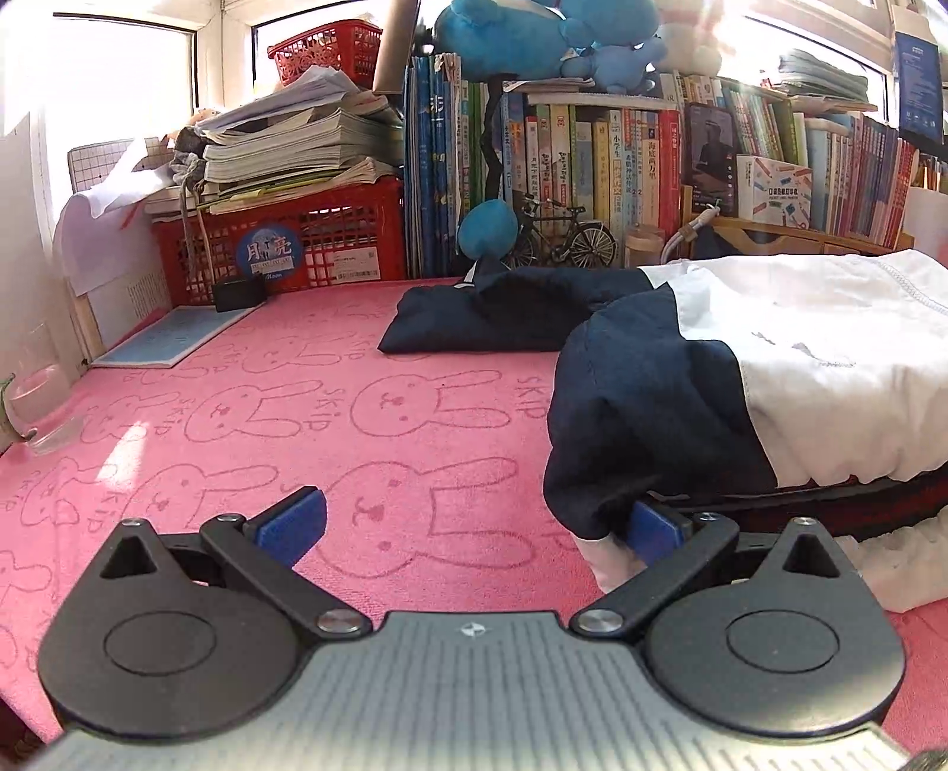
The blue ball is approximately three inches in width.
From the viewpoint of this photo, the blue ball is nineteen inches away.
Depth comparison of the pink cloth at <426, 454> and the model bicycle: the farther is the model bicycle.
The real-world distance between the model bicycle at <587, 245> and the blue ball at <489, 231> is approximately six inches.
